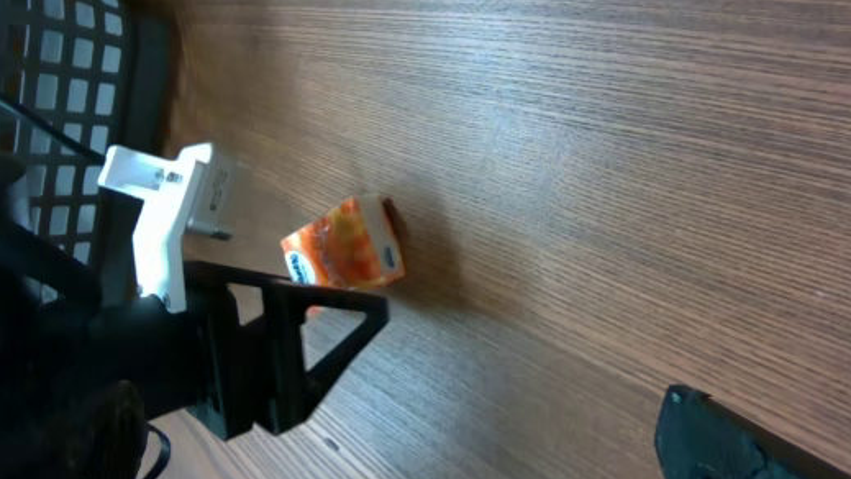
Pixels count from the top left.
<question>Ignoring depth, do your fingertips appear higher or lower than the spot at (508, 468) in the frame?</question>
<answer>The fingertips are higher in the frame.</answer>
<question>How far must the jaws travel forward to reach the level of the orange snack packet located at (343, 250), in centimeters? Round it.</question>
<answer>In the gripper's forward direction, the gap from the tips to the orange snack packet located at (343, 250) measures 20 cm.</answer>
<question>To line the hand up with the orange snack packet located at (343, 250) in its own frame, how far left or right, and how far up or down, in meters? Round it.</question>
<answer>The in-plane displacement from the gripper axis to the orange snack packet located at (343, 250) amounts to 0.03 m to the left and 0.07 m down.</answer>
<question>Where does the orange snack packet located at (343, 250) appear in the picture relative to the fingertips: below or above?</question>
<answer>In the picture, the orange snack packet located at (343, 250) is above the fingertips.</answer>
